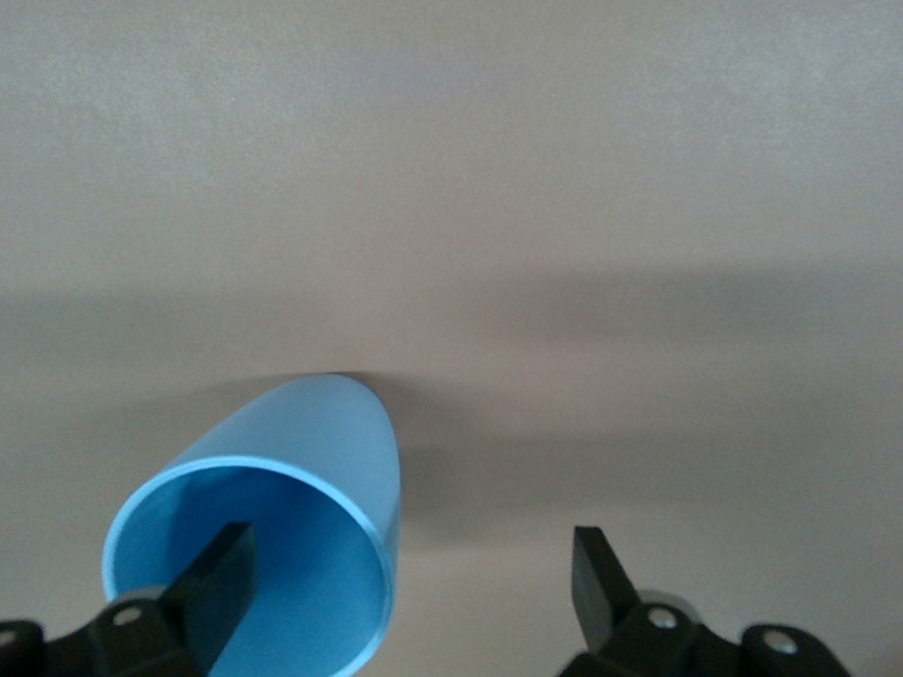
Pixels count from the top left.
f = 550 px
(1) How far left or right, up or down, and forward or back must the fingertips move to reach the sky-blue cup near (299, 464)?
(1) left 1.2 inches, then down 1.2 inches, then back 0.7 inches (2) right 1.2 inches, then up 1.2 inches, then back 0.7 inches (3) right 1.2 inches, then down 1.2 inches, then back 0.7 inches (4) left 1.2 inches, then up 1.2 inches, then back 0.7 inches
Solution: 4
